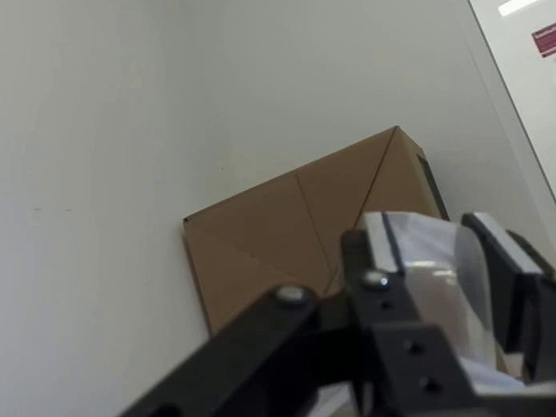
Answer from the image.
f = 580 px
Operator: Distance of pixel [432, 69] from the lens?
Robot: ~1.32 metres
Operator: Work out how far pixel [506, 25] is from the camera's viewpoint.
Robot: ~2.81 metres
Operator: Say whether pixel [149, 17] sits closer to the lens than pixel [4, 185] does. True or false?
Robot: false
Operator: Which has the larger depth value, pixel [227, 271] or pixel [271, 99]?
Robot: pixel [271, 99]
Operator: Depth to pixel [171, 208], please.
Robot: ~1.29 metres
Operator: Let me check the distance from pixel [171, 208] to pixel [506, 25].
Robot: ~2.24 metres
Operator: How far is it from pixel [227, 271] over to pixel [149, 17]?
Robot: ~0.71 metres
